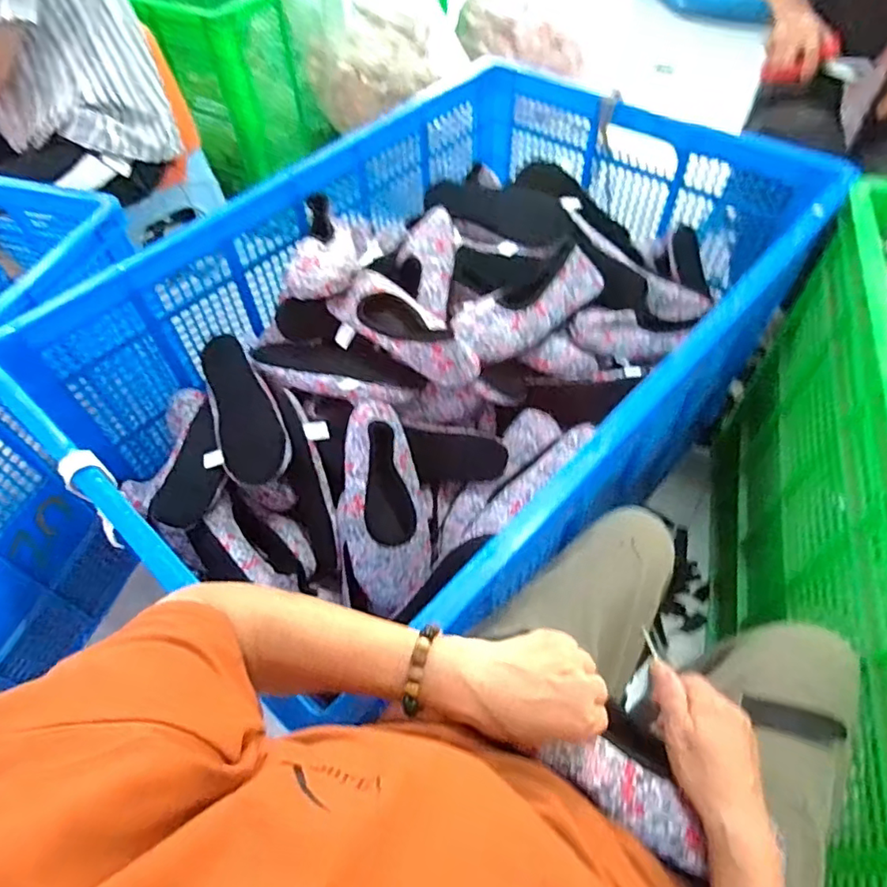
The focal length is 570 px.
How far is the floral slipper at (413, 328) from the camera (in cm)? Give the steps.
Opposite edges: (347, 290), (477, 379)
Actual size parallel to the image plane ≈ 21.2 cm
Size in the image = √((477 - 347)² + (379 - 290)²) = 158 px
Depth = focal length × actual size / size in the image = 570 × 21.2 / 158 = 76.5 cm
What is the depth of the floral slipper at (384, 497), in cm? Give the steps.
Opposite edges: (379, 402), (386, 618)
Actual size parallel to the image plane ≈ 28.4 cm
Size in the image = √((386 - 379)² + (618 - 402)²) = 216 px
Depth = focal length × actual size / size in the image = 570 × 28.4 / 216 = 74.9 cm
